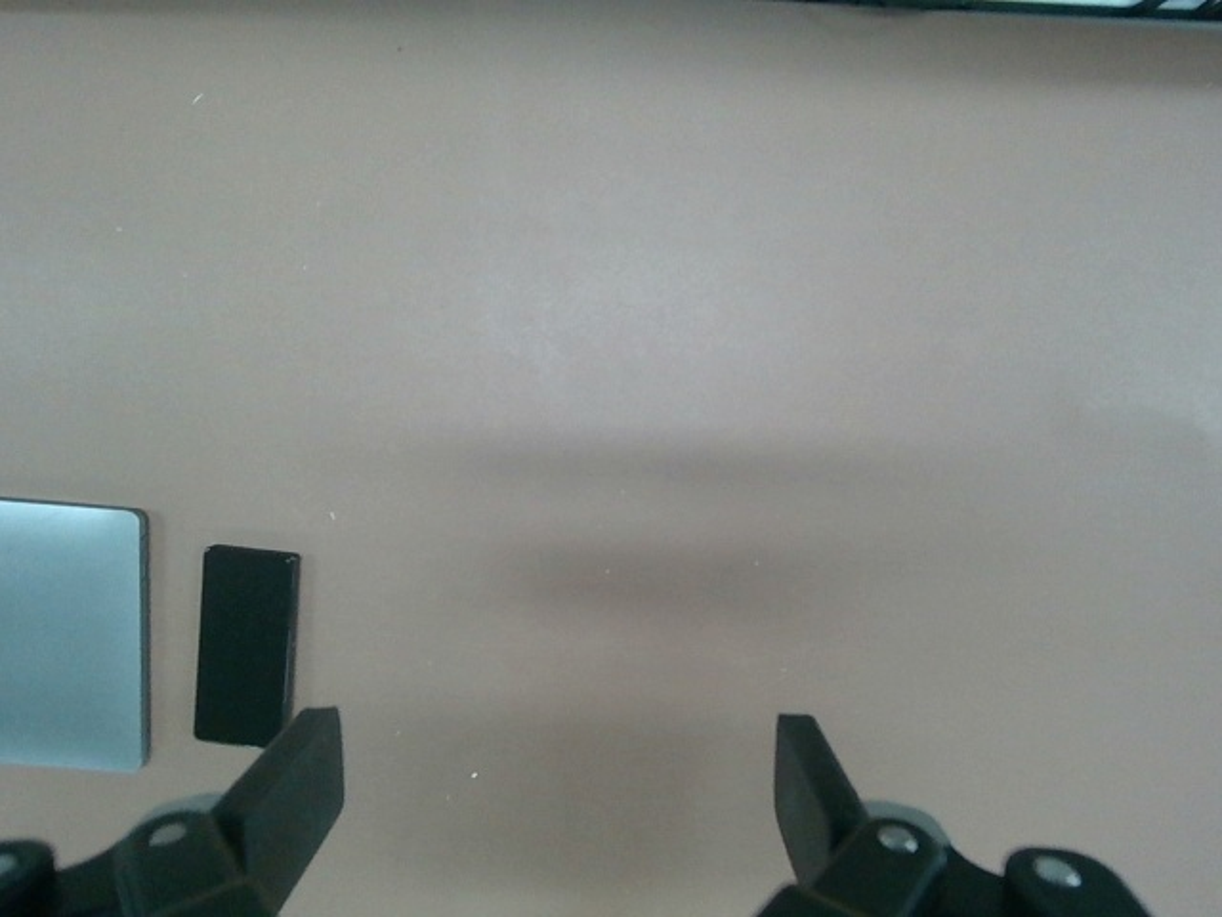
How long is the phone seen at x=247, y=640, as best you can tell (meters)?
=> 0.157 m, roughly.
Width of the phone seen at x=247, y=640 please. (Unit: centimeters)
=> Maybe 7.5 cm.
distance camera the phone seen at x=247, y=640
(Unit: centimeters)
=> It's 56.7 cm away.
